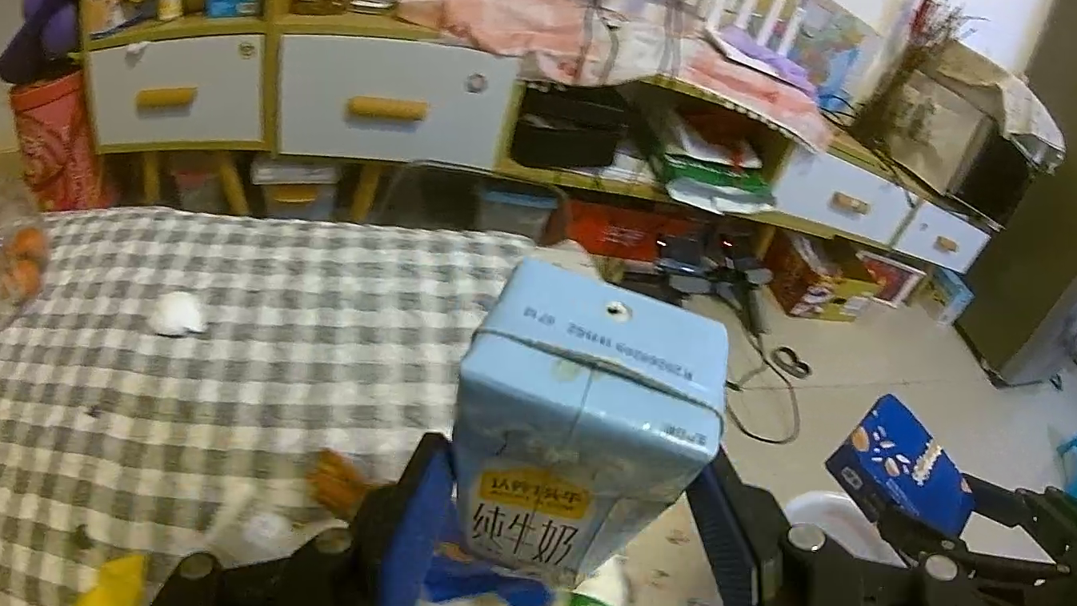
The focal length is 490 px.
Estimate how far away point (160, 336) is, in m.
0.256
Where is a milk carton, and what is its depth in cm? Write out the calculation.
Location: (588, 411)
Opposite edges: (456, 390), (697, 476)
Apparent size = sqrt((697 - 456)^2 + (476 - 390)^2) = 256 px
Real size: about 4.7 cm
Depth = focal length * real size / apparent size = 490 * 4.7 / 256 = 9.0 cm
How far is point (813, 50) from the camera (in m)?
0.953
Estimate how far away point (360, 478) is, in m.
0.234
